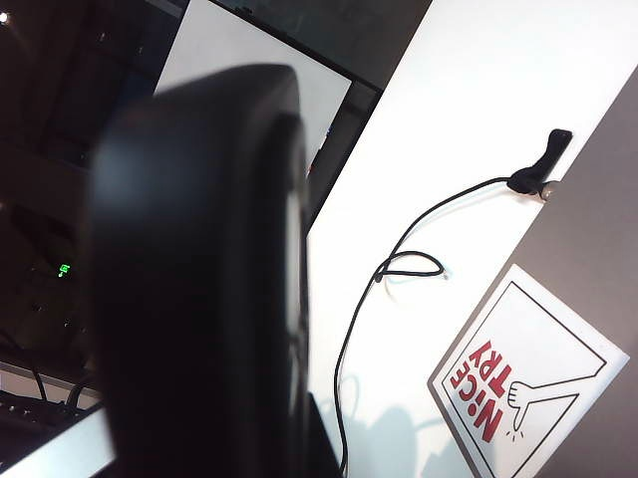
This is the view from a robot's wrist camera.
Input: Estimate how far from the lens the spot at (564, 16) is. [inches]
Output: That's 14.0 in.
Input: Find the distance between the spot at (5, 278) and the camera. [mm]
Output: Roughly 4182 mm from the viewpoint.
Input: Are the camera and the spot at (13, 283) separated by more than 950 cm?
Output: No.
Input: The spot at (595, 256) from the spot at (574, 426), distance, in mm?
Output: ~77 mm
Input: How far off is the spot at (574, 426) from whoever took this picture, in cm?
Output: Around 18.9 cm.
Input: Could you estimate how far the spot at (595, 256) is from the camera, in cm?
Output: Roughly 21.3 cm from the viewpoint.
